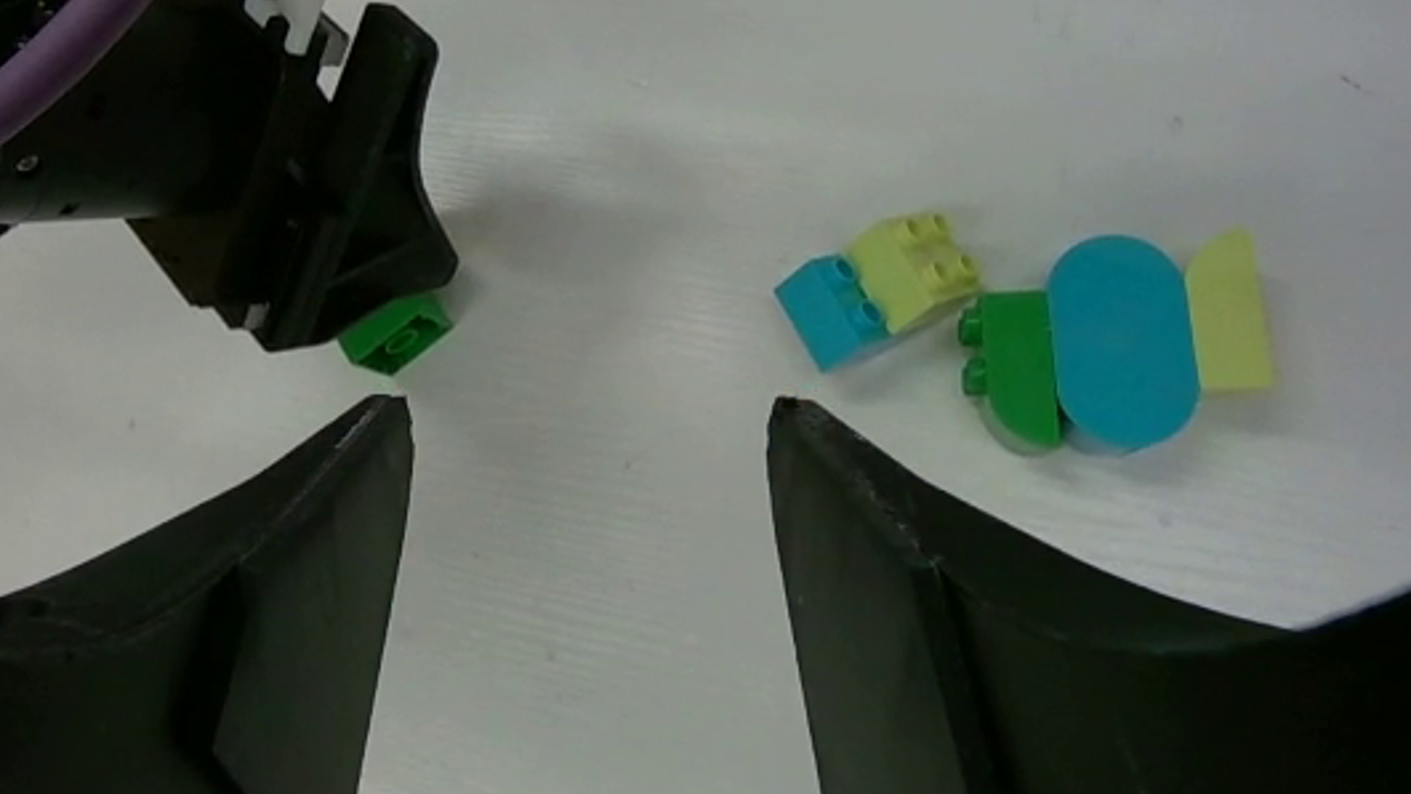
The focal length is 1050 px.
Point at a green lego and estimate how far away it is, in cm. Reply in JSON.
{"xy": [1010, 371], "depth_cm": 30.8}
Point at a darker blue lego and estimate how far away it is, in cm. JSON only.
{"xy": [839, 323], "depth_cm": 32.3}
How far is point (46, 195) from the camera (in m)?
0.231
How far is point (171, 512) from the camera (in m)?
0.404
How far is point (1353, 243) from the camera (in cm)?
32.0
